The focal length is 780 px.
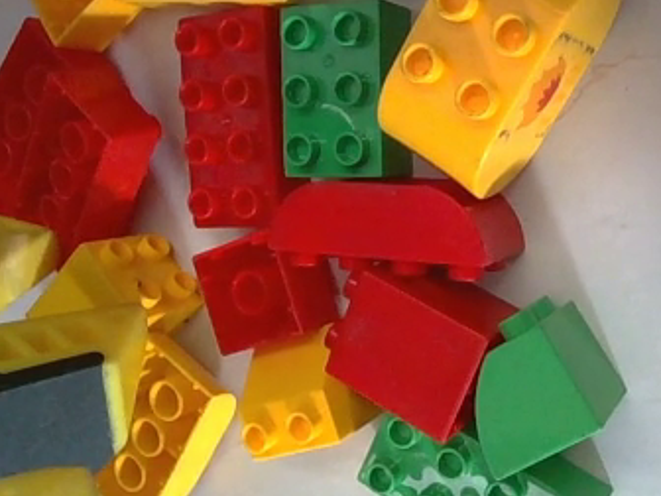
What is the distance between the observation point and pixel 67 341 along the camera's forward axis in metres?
0.212

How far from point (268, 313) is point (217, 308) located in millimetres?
18

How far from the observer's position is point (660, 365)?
193mm

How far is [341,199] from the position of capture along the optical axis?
7.94 inches

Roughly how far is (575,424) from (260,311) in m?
0.098

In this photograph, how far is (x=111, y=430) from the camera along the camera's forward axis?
0.217 m

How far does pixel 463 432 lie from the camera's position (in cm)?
20.1

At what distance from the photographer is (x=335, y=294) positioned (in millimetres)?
239

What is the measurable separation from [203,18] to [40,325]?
9.7 centimetres

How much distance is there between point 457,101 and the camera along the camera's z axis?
170mm

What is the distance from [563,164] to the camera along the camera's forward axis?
200 millimetres

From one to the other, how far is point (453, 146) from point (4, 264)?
0.154 metres

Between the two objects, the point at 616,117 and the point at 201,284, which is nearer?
the point at 616,117

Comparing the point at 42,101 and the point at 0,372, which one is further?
the point at 42,101

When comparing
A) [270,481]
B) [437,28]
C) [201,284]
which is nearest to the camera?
[437,28]

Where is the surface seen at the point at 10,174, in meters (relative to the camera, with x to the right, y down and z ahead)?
(-0.108, -0.026, 0.283)

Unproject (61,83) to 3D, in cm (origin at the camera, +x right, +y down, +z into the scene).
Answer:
(-8.5, -5.3, 26.2)

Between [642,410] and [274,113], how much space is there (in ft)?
0.432

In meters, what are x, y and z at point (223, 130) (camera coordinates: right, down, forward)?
(-0.031, -0.035, 0.235)

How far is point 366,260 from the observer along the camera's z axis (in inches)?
8.02

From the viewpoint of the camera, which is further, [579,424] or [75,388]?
[75,388]

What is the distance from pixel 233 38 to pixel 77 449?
4.66 inches

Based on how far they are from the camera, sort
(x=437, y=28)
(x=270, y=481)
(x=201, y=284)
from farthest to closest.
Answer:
(x=270, y=481) > (x=201, y=284) > (x=437, y=28)
